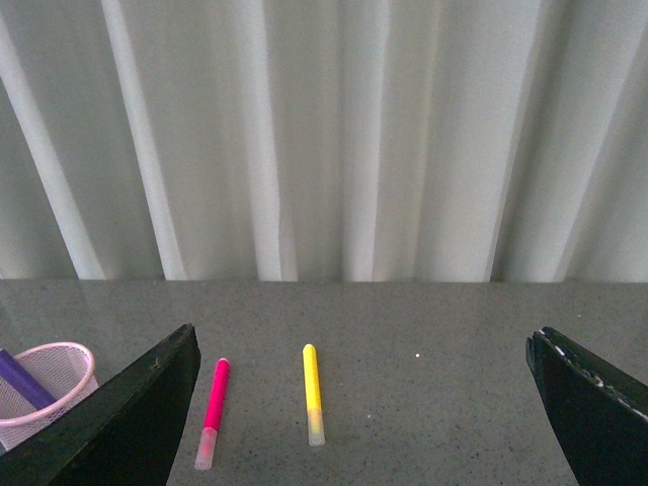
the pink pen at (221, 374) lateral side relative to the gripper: left
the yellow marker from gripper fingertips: 375 millimetres
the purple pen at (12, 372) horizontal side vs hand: left
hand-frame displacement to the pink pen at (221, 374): 127 millimetres left / 285 millimetres down / 249 millimetres forward
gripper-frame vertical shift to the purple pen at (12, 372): 194 millimetres down
